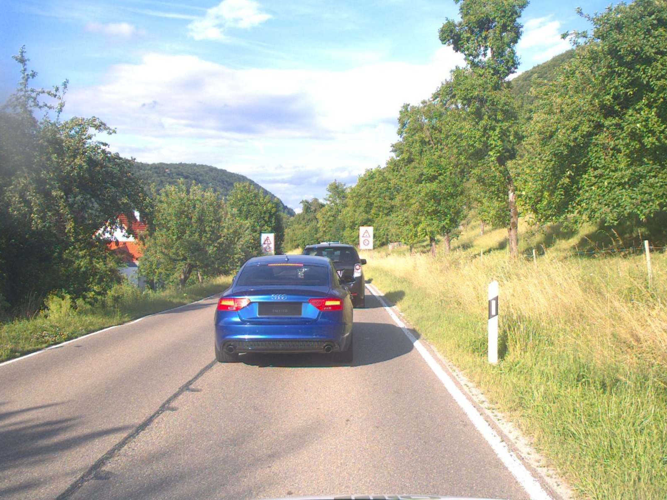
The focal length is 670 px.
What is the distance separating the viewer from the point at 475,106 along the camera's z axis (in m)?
24.6

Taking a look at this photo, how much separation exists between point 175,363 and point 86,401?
7.96ft

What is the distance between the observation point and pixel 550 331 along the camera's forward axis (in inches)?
333

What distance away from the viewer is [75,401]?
6868mm

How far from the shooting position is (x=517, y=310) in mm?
10898

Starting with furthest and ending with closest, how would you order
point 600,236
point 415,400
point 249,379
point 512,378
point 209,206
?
point 209,206 > point 600,236 > point 249,379 > point 512,378 > point 415,400

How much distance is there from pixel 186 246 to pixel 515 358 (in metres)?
33.3

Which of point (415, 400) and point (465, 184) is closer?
point (415, 400)

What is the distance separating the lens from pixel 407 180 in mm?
36888

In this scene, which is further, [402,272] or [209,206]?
[209,206]

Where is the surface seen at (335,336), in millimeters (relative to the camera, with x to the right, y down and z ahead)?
(27, 993, 8065)

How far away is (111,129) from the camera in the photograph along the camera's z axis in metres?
19.9

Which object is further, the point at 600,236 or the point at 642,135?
the point at 600,236

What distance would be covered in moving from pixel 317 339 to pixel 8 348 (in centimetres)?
522

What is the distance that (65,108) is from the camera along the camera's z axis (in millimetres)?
21790

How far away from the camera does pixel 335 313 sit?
813 cm

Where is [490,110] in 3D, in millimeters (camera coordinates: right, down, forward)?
(5583, -4730, 23772)

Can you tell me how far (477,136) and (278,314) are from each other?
15.2 metres

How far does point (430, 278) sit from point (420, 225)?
19179mm

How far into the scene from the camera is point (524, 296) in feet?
37.5

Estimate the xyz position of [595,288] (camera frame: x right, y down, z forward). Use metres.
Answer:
(4.50, 0.62, 11.42)

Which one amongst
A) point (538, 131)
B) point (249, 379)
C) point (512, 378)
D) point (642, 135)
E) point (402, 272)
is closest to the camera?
point (512, 378)

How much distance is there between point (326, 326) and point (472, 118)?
1553 cm
